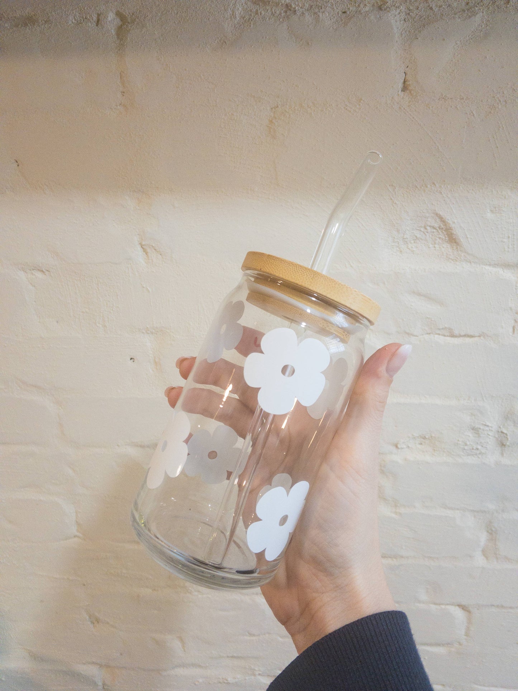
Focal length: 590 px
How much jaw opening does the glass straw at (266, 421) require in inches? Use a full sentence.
The breadth of the glass straw at (266, 421) is about 0.3 in.
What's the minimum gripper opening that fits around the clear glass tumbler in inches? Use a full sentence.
The estimated width of the clear glass tumbler is 2.8 in.
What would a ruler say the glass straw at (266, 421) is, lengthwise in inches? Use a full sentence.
The physical length of the glass straw at (266, 421) comes to roughly 8.0 in.
